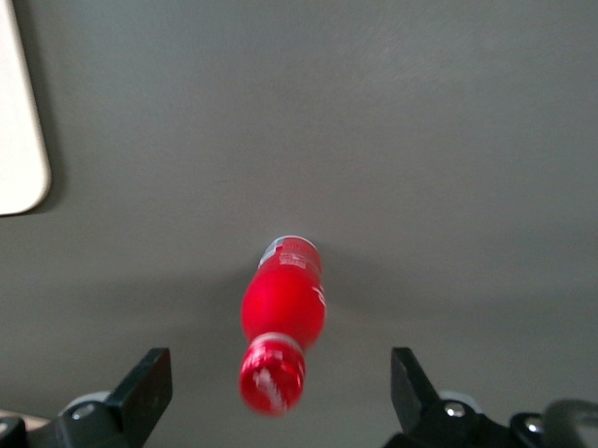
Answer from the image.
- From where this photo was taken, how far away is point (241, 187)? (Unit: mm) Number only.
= 312
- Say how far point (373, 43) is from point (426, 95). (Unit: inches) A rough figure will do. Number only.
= 2
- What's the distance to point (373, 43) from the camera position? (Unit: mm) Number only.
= 294
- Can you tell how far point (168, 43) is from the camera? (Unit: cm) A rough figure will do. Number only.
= 30
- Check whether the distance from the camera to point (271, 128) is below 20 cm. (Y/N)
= N
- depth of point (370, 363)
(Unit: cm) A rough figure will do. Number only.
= 33
